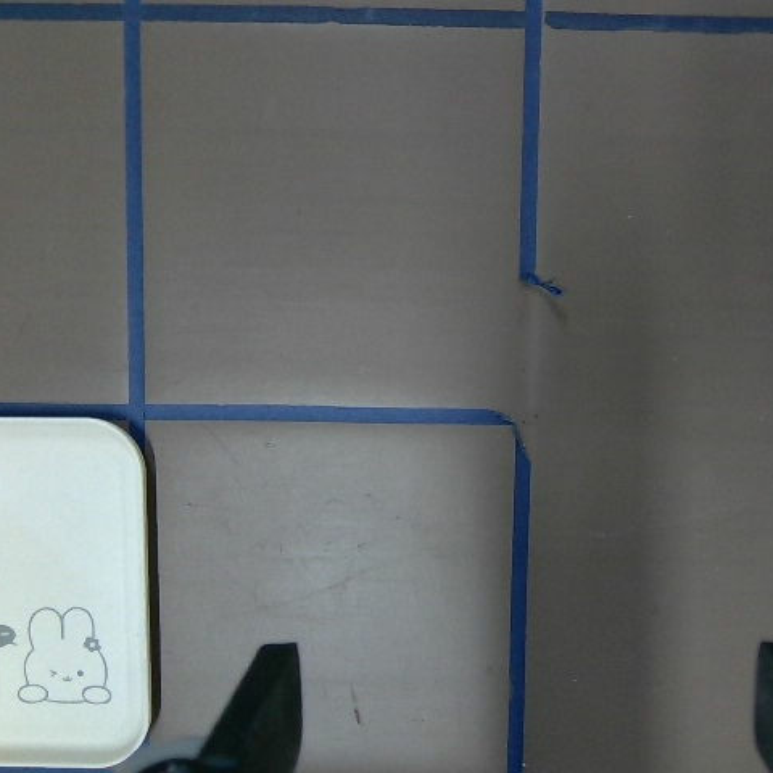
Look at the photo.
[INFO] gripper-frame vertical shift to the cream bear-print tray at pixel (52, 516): down 54mm
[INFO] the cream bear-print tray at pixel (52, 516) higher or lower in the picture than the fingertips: higher
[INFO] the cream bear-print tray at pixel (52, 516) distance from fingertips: 414mm
